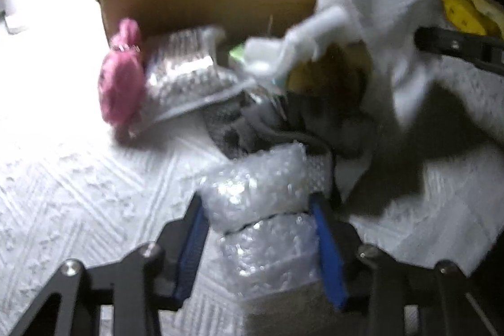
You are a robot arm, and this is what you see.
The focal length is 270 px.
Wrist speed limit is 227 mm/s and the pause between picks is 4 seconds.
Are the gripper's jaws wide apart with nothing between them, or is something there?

Something is between them

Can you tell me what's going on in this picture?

A black gripper with blue pads is around a bubble-wrapped item on a white patterned cloth, with a pink bundle, a clear bag and other odds and ends behind it.

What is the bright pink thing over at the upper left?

A small pink bundle, knotted-looking at the top

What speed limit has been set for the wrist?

The wrist speed limit is 227 mm/s.

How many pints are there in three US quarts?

There are 6 US pints in three US quarts.

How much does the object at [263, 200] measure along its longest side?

approx. 1.8 inches

